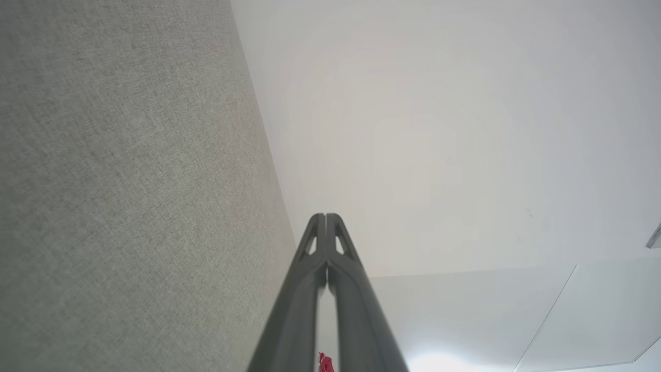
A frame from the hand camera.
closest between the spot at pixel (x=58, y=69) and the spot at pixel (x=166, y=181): The spot at pixel (x=58, y=69)
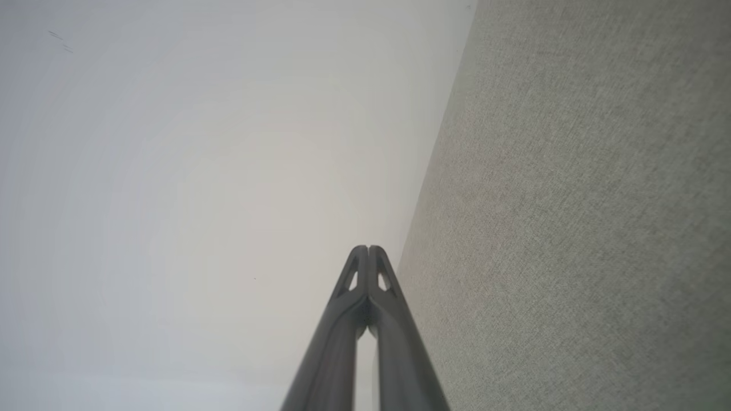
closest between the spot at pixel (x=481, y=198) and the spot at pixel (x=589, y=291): The spot at pixel (x=589, y=291)
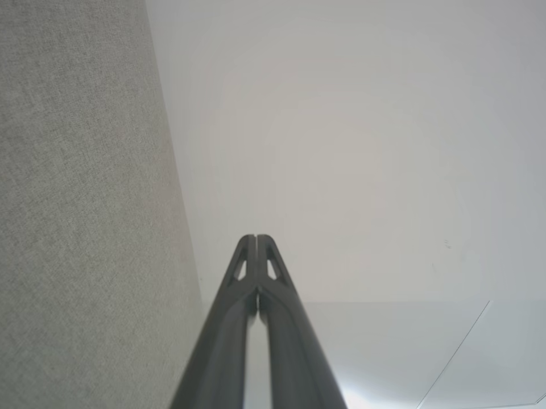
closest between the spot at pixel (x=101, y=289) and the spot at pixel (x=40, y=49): The spot at pixel (x=40, y=49)
